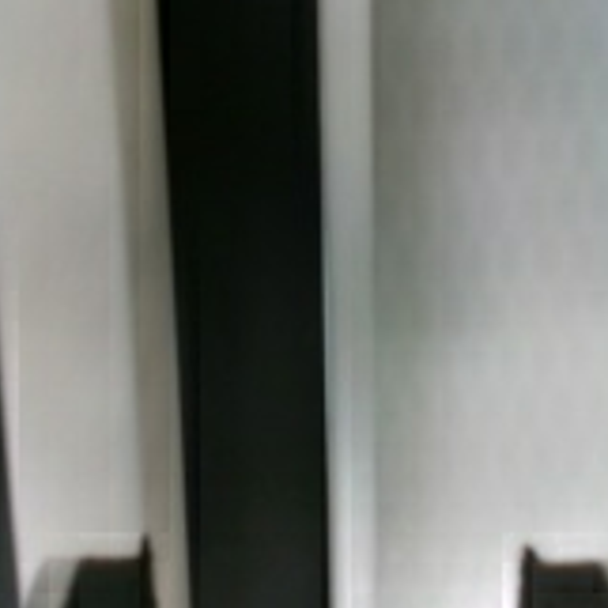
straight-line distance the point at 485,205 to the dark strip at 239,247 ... 4.5 cm
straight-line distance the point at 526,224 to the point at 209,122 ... 5.9 cm
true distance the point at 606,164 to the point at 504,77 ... 2.1 cm
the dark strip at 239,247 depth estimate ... 11.2 cm
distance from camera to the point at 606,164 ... 10.9 cm
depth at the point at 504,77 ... 10.6 cm
